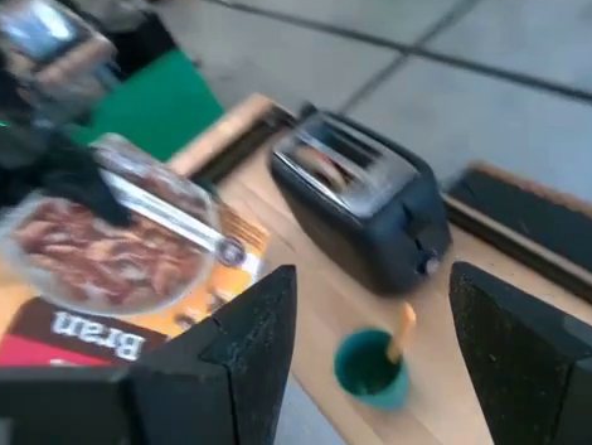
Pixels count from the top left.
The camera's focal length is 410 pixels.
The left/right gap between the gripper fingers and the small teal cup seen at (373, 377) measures 39 millimetres right.
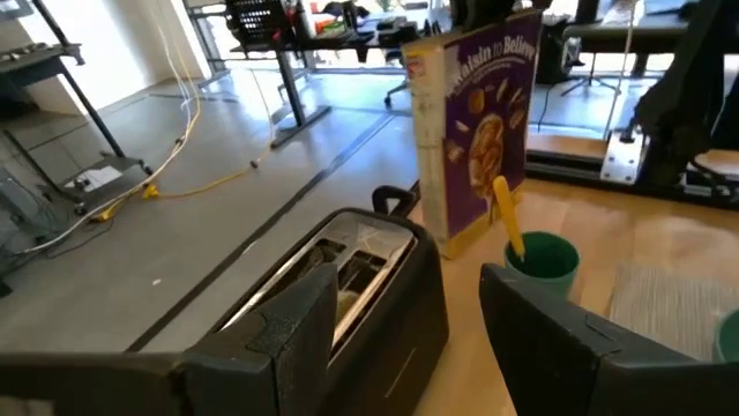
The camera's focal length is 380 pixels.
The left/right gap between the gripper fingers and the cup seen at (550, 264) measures 200 millimetres right.
